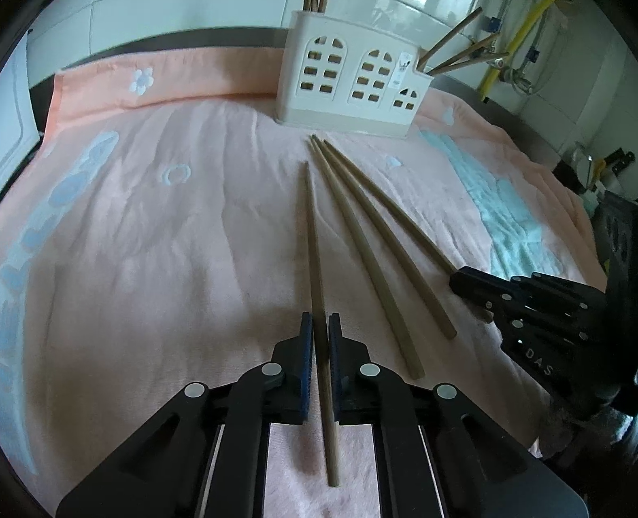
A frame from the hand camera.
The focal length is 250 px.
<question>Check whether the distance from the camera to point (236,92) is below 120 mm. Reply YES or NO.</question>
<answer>NO.</answer>
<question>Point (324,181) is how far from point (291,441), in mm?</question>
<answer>191 mm.</answer>
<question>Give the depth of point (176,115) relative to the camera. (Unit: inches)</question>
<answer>9.4 in.</answer>
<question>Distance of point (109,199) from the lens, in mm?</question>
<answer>147 mm.</answer>
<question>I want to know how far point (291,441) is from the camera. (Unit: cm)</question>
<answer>9.3 cm.</answer>
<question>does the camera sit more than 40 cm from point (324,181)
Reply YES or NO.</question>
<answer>NO.</answer>
